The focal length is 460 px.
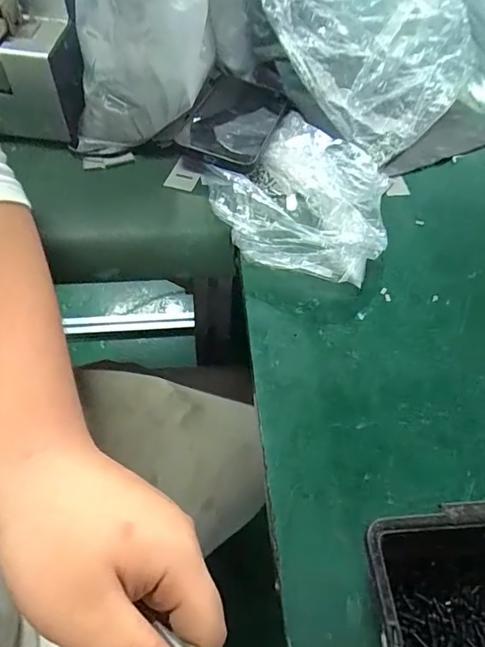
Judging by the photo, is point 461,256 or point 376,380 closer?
point 376,380

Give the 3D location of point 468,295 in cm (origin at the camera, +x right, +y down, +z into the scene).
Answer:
(17.5, -2.2, 35.4)

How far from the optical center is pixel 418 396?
305 millimetres

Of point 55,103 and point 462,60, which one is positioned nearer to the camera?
point 55,103

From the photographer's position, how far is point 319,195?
38.3 cm

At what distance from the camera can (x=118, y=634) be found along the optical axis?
17.5cm

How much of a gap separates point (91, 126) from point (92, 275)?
0.14 m

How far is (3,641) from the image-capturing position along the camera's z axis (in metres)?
0.27

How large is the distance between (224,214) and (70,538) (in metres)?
0.25

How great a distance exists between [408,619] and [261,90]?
475 mm

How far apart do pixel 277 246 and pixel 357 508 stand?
189 millimetres

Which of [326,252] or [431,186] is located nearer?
[326,252]

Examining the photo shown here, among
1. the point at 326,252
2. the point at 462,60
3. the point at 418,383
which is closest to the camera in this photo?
the point at 418,383

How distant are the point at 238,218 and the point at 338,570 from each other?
9.85 inches

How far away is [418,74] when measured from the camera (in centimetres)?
52.7

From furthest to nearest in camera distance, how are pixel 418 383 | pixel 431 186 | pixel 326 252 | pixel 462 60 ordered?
pixel 462 60, pixel 431 186, pixel 326 252, pixel 418 383

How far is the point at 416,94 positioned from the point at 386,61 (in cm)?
4.8

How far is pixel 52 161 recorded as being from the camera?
40.1 cm

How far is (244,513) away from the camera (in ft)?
1.64

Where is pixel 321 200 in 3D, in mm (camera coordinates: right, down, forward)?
(66, -102, 382)

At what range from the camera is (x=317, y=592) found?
241 millimetres

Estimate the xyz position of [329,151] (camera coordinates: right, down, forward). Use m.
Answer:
(0.076, -0.149, 0.398)

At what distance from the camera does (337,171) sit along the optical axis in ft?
1.23
